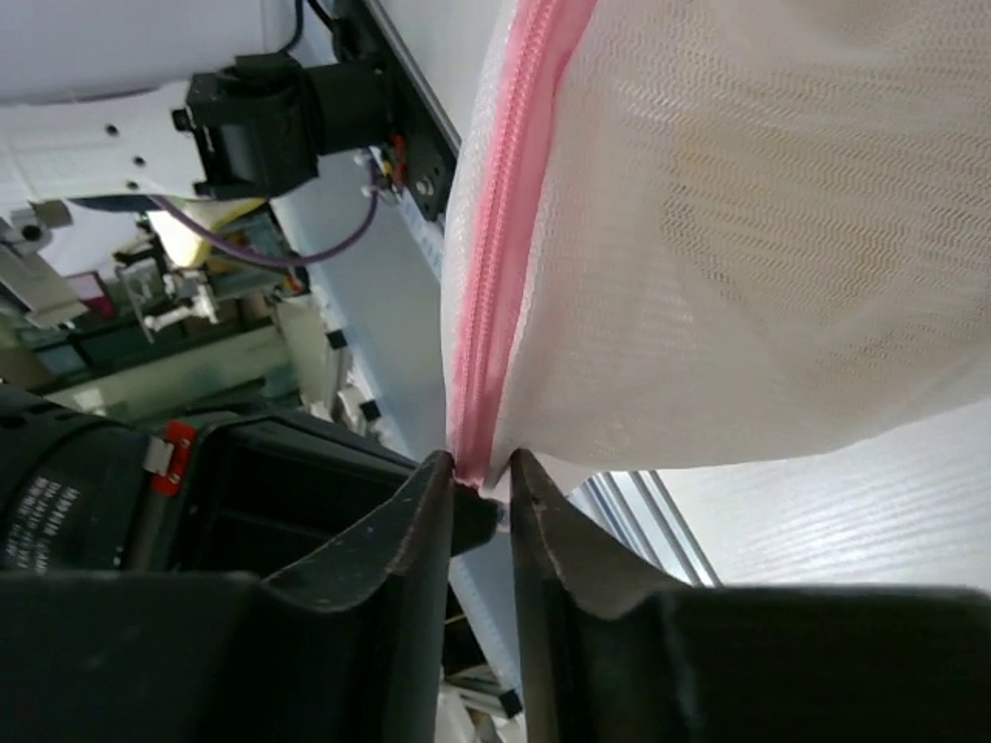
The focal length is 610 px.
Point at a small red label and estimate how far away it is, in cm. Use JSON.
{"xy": [180, 434], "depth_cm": 16.1}
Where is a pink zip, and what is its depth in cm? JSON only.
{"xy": [500, 209], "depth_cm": 12.4}
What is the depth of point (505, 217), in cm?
12.4
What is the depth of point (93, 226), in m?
2.63
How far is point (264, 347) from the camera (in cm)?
537.0
